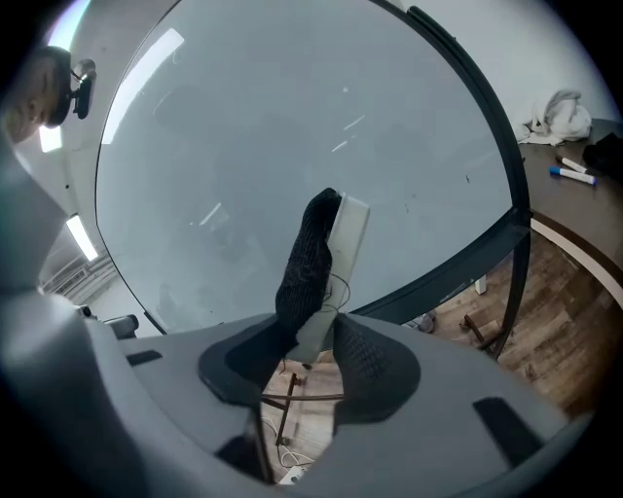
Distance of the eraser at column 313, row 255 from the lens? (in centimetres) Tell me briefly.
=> 8.7 centimeters from the camera.
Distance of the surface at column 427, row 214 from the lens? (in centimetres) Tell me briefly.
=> 14.2 centimeters from the camera.
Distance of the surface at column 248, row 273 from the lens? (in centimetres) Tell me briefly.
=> 21.1 centimeters from the camera.
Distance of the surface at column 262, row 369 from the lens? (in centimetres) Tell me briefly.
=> 7.4 centimeters from the camera.
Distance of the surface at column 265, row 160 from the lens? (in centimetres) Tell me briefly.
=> 14.8 centimeters from the camera.
